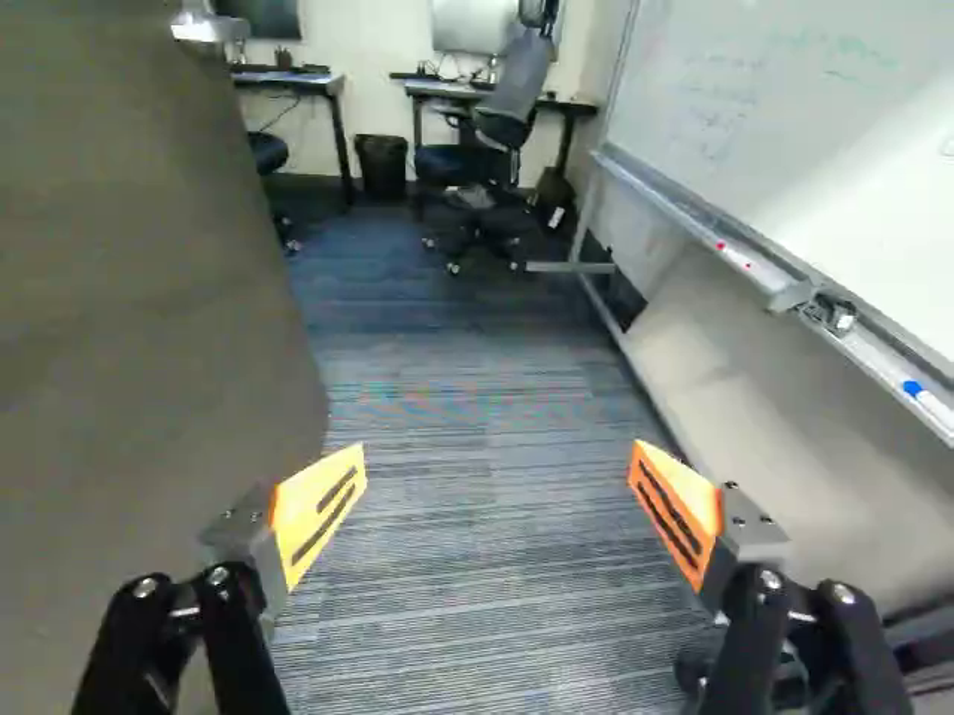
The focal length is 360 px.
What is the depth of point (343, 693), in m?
0.740
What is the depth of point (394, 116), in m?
2.564
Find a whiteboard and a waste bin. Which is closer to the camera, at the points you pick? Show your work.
Whiteboard: at (799, 112), depth: about 74.9 cm
Waste bin: at (382, 155), depth: about 252.8 cm
Compare the depths: 74.9 < 252.8
Closer to the camera: whiteboard
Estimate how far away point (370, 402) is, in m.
1.308
